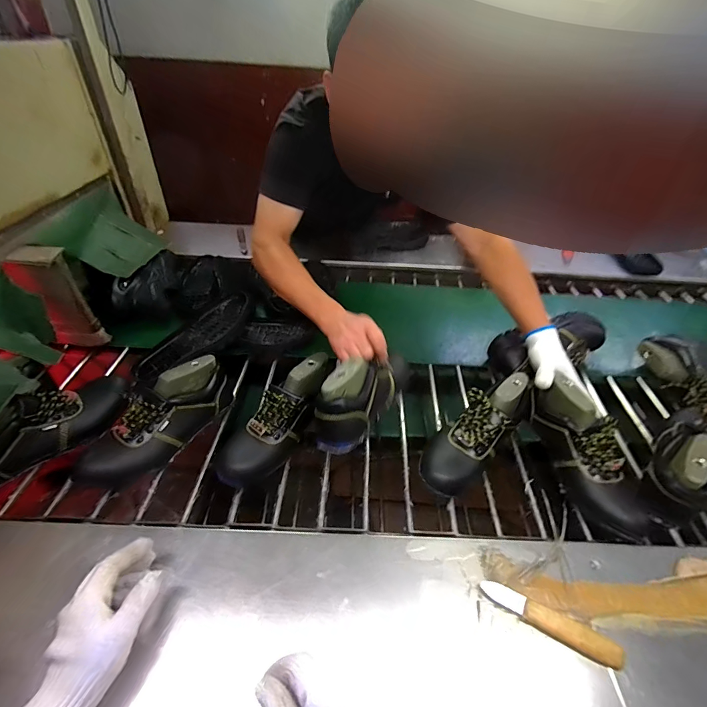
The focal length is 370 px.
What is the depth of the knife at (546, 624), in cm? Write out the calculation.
Opposite edges: (481, 581), (624, 663)
True size across the line of sight ~ 20.5 cm
Size in pixels = sqrt((624 - 481)**2 + (663 - 581)**2) = 165 px
Depth = focal length * true size / size in pixels = 370 * 20.5 / 165 = 46.0 cm
